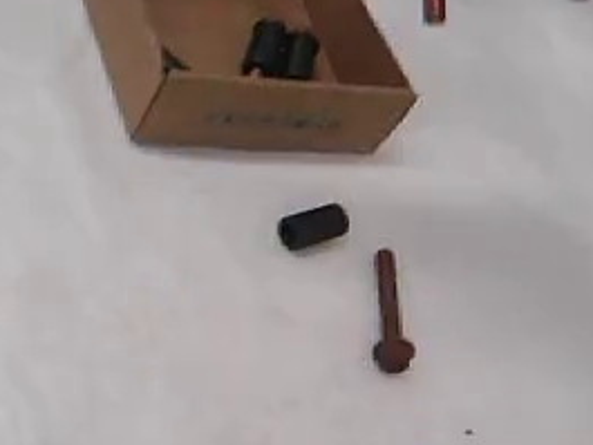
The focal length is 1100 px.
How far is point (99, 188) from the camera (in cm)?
52.9
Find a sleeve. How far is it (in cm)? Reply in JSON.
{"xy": [318, 226], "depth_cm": 56.1}
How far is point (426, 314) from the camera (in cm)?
58.0
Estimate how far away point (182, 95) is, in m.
0.53
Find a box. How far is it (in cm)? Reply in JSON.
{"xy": [267, 117], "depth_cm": 56.7}
